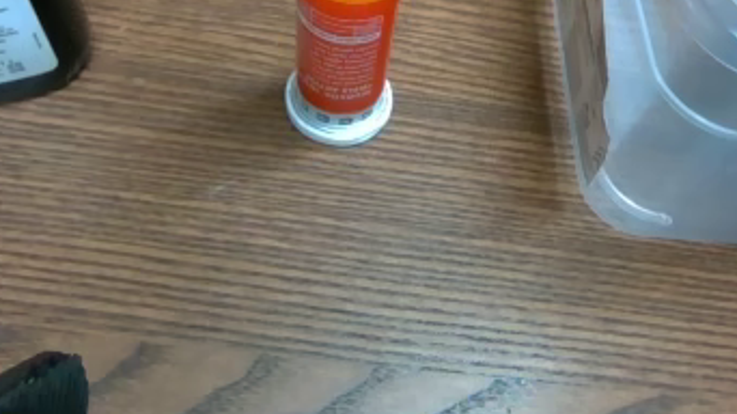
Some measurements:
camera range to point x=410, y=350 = 7.7 inches.
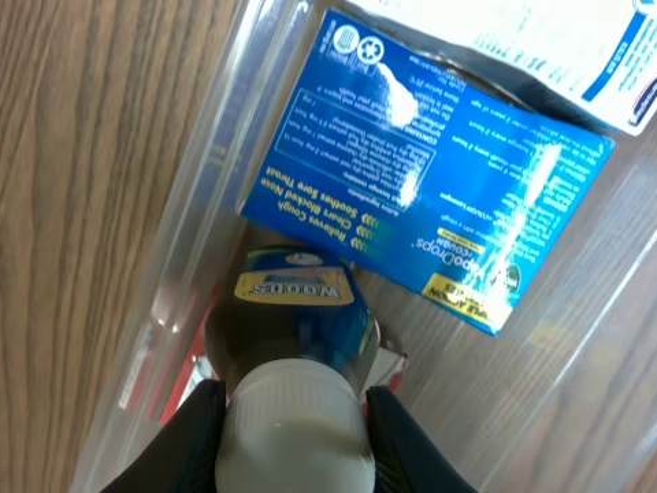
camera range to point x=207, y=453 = 3.0 inches.
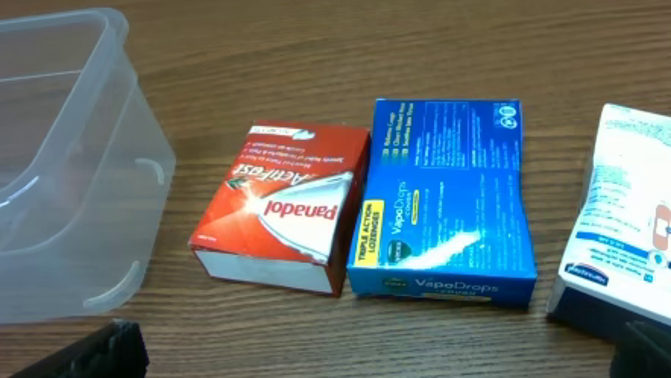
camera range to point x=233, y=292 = 10.0 inches.
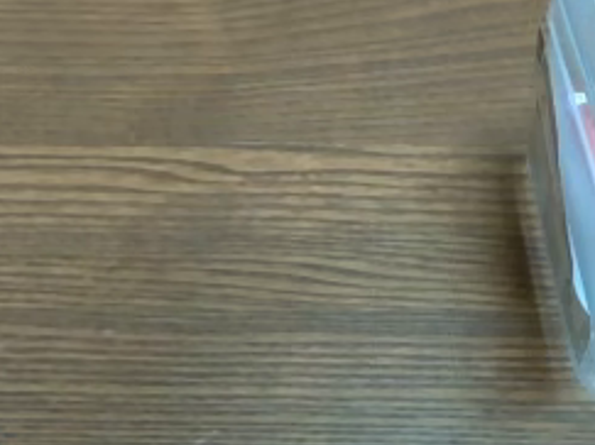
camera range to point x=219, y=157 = 11.7 inches.
